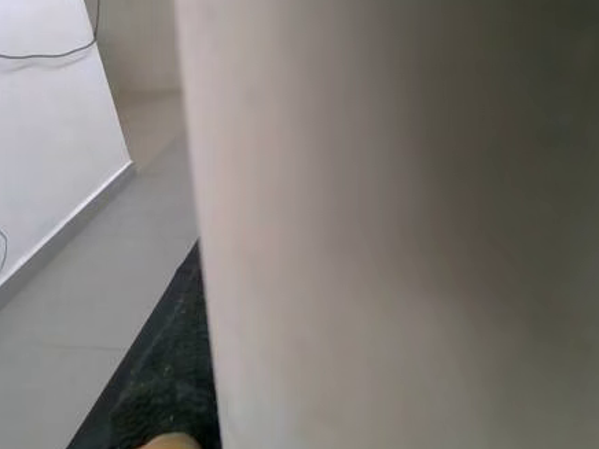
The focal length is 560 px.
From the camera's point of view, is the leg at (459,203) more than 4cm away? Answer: Yep.
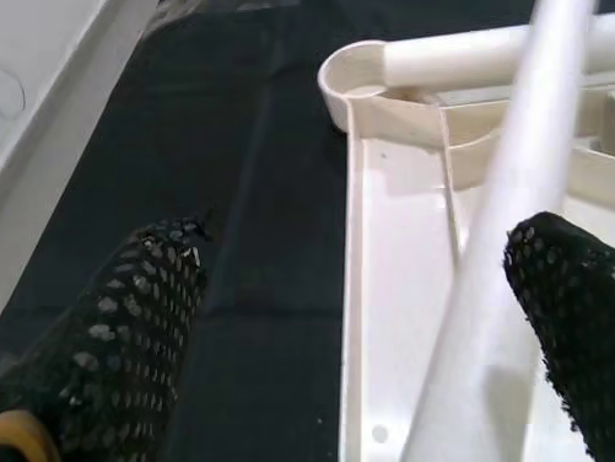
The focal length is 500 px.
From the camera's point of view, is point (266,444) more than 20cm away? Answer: Yep.
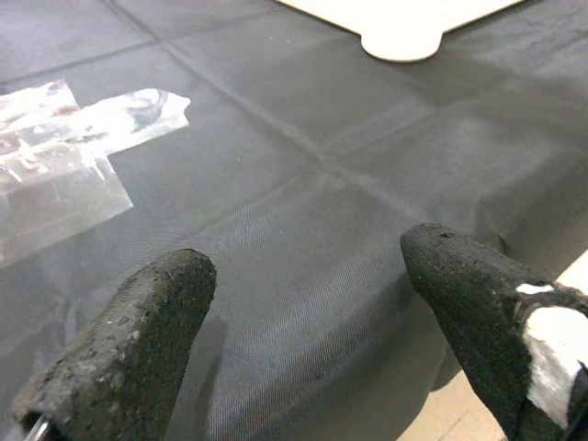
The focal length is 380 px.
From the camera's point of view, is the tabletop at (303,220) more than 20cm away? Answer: Nope.
